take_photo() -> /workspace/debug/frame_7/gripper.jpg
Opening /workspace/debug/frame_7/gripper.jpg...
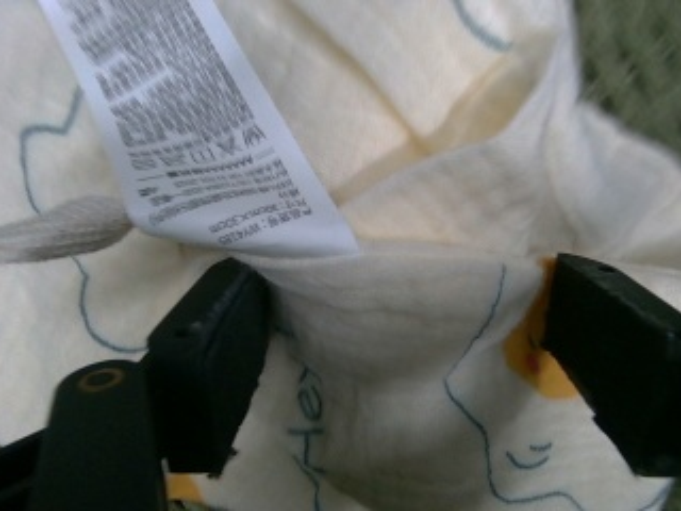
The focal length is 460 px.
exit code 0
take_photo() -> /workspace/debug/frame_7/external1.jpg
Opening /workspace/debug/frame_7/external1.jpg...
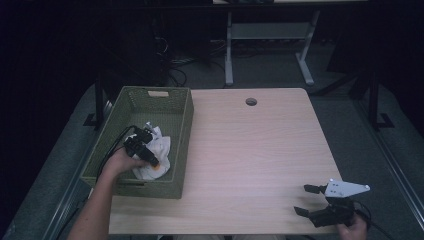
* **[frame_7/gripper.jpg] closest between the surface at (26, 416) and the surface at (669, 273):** the surface at (669, 273)
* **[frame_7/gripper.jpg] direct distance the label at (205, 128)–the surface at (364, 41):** 0.035 m
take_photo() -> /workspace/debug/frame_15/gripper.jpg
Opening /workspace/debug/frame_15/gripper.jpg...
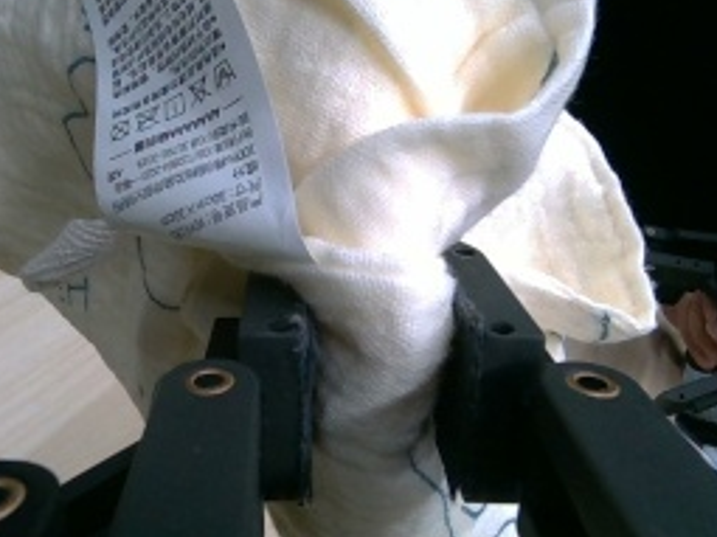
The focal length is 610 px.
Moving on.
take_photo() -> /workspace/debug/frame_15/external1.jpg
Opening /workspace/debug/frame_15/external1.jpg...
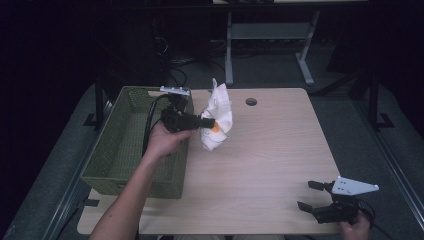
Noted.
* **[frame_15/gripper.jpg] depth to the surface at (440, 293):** 0.088 m
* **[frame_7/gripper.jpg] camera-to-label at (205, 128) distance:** 0.091 m
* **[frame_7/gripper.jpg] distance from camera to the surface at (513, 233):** 0.089 m
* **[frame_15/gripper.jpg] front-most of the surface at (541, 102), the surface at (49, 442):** the surface at (541, 102)
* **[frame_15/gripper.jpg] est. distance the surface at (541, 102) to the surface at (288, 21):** 0.038 m
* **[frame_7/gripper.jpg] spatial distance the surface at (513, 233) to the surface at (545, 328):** 0.022 m
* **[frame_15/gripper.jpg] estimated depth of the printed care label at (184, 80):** 0.084 m
